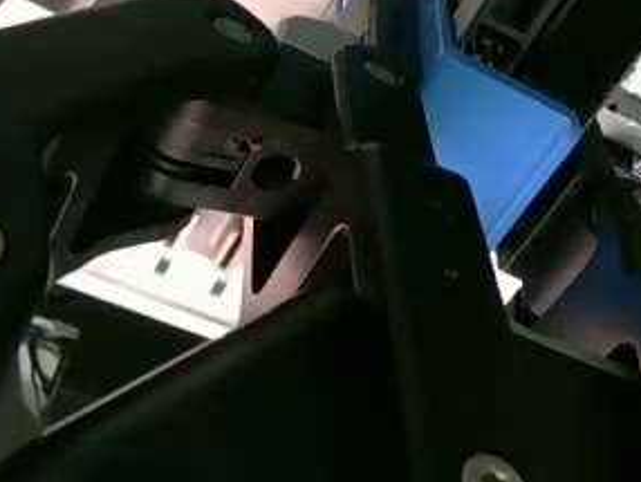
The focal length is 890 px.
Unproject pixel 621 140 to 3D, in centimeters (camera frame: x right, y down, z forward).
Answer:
(12.9, -4.3, 36.9)

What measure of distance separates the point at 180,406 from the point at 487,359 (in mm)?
26

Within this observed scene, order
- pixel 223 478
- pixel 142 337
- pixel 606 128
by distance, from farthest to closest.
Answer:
1. pixel 142 337
2. pixel 606 128
3. pixel 223 478

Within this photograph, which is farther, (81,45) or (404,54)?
(404,54)

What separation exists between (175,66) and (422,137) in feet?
0.10

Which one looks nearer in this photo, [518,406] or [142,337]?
[518,406]

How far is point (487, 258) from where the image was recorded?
0.295ft

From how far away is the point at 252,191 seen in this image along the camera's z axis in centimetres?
11.1

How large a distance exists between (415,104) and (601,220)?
0.03m

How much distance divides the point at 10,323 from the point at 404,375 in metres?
0.03

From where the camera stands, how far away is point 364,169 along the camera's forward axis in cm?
9.5

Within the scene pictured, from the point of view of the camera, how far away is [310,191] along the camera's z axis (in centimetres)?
11.3

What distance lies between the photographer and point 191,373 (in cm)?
7.5

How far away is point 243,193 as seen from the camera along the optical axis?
11.1cm

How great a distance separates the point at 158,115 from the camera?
0.331 feet

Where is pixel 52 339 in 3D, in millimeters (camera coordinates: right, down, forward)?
(-414, 148, 1455)

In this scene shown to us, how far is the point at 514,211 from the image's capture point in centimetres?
13.5

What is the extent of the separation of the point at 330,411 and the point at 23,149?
35 mm

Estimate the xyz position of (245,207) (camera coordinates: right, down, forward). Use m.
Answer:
(-0.009, -0.004, 0.112)

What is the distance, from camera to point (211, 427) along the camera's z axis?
0.233 feet

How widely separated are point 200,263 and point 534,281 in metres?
0.48

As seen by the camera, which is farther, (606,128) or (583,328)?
(606,128)

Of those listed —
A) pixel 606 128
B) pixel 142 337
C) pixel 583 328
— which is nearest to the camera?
pixel 583 328
